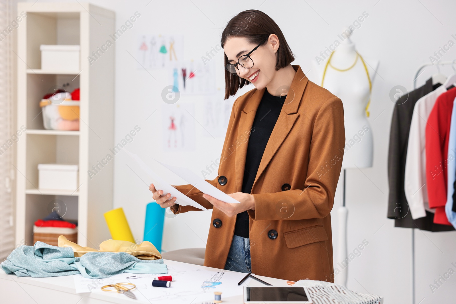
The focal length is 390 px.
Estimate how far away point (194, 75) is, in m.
2.969
